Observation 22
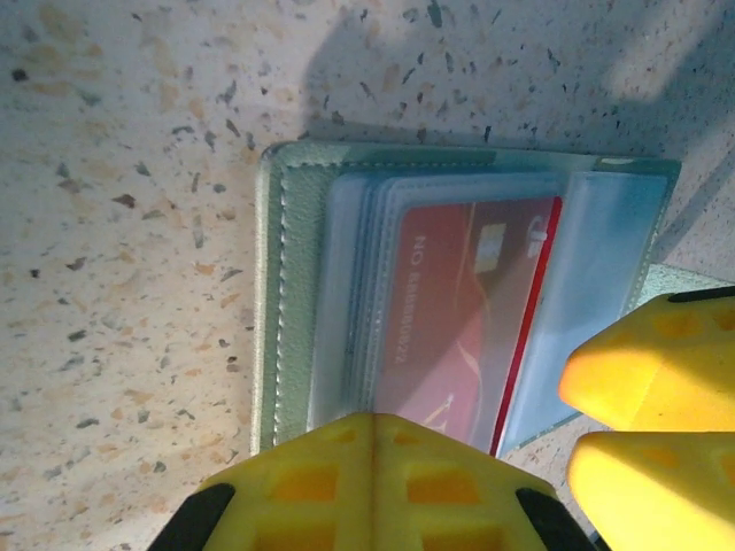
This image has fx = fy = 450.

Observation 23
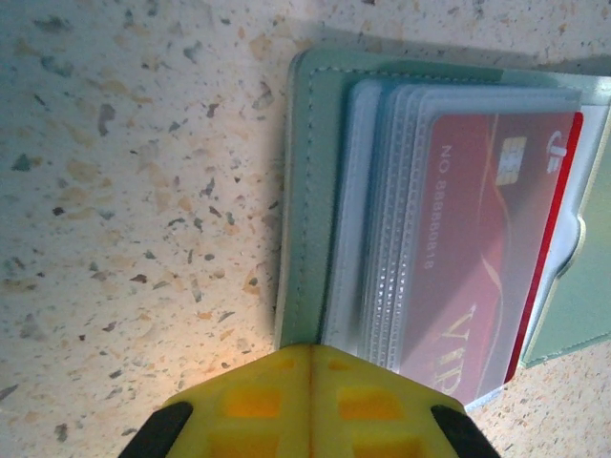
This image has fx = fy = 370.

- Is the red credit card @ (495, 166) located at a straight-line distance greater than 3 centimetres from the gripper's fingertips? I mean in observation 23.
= yes
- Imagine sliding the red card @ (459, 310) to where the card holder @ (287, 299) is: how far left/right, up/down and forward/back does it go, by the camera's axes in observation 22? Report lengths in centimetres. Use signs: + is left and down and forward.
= [3, 0, -2]
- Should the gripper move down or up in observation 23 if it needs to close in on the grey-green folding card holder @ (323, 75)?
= up
